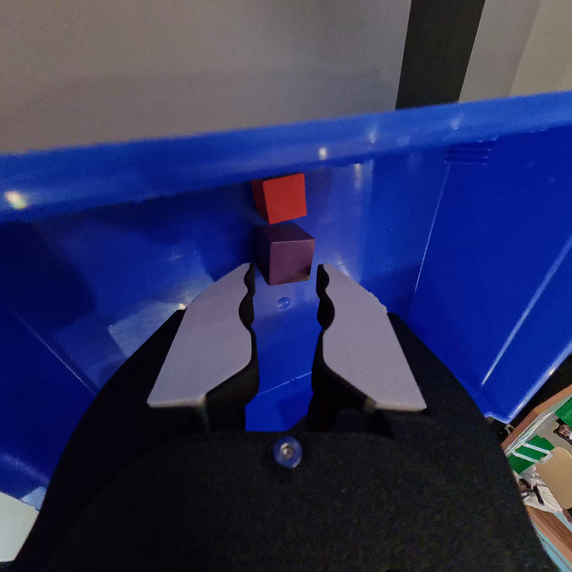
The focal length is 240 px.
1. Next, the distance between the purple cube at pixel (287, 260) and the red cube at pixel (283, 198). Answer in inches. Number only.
1.2
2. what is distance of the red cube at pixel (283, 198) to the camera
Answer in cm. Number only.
11.3
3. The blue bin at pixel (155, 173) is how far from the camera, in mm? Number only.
36
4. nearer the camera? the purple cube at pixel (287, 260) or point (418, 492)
point (418, 492)
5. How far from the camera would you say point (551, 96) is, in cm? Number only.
4.7
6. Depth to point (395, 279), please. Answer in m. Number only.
0.208
